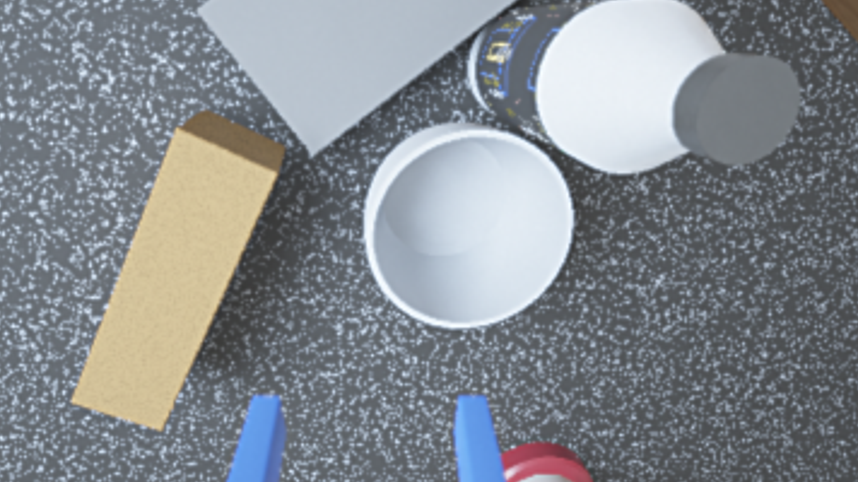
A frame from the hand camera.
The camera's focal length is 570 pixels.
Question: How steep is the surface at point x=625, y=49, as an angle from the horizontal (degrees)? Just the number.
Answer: 64

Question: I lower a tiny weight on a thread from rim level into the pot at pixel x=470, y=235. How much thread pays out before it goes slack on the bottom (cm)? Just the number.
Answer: 7

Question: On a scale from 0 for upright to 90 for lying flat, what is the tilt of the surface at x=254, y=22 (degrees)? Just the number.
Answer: 90

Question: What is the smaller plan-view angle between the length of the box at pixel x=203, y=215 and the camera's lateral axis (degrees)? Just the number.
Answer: 61

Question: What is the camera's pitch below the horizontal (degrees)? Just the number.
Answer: 67

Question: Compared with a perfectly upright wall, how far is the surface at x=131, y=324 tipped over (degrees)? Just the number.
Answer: 90

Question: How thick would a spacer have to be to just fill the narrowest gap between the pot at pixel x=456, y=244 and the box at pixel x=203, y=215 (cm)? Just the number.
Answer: 5

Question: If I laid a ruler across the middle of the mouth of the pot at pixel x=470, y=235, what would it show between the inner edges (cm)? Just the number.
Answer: 10

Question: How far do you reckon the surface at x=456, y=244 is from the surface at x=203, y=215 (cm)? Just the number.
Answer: 16

